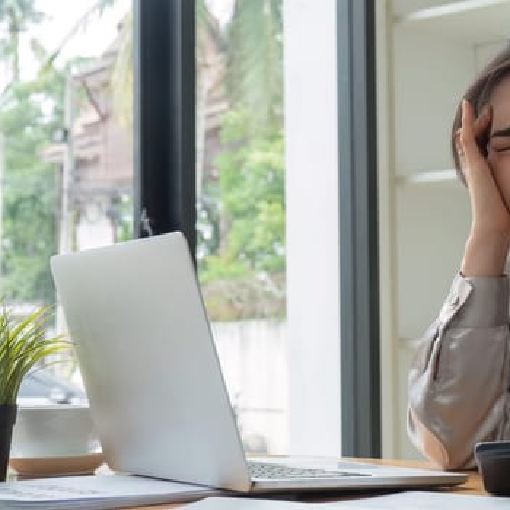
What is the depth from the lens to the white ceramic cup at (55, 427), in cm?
144.7
